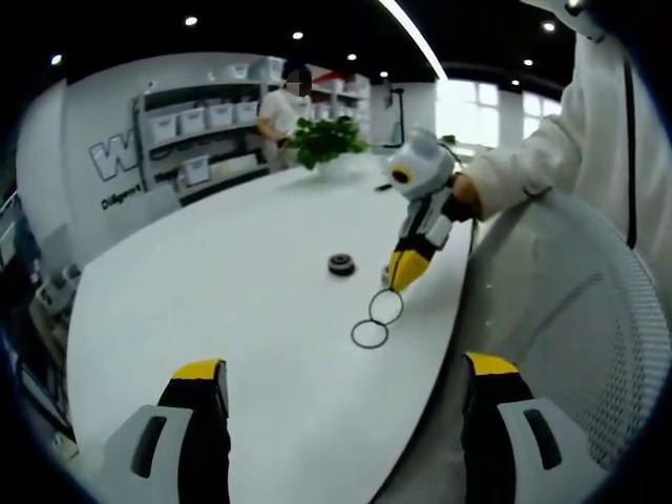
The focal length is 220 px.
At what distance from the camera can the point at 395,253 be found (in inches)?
10.49

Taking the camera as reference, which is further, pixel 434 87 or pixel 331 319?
pixel 434 87

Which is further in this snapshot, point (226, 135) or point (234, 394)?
point (226, 135)

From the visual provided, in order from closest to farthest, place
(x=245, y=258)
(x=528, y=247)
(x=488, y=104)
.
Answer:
1. (x=528, y=247)
2. (x=245, y=258)
3. (x=488, y=104)

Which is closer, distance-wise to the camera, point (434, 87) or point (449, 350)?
point (449, 350)

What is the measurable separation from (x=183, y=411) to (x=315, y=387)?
0.16m

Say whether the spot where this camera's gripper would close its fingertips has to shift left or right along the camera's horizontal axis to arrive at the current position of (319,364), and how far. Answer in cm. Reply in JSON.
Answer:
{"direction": "left", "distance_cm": 2.7}

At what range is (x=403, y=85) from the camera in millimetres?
4184

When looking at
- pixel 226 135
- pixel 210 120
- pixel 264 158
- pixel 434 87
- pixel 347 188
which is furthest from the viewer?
pixel 434 87

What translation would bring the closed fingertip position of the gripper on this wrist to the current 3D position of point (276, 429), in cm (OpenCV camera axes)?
(-6.3, 9.8, 3.8)

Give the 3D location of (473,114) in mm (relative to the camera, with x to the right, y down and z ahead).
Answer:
(3053, -3332, 3745)

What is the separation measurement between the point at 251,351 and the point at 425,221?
0.834 feet

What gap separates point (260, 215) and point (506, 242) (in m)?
0.63

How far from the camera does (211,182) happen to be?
199.7 centimetres

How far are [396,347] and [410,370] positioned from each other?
0.03 metres

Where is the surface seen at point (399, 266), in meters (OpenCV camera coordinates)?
(0.063, 0.009, 0.238)

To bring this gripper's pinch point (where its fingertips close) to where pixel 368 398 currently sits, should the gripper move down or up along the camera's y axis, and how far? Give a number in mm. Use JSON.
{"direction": "down", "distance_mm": 75}

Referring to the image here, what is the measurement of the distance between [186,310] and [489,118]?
5.94 metres

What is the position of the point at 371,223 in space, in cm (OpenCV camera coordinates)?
(7.1, -8.4, 53.0)

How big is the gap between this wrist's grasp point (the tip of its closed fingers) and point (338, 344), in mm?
133

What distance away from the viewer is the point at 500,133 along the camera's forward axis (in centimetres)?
359.9

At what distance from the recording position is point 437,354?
0.22 m

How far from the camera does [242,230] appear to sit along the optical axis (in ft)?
1.81

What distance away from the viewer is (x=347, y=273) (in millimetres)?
354

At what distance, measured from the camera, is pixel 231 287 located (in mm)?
342

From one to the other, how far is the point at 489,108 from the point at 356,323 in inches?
230.15

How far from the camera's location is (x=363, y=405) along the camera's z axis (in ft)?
0.58
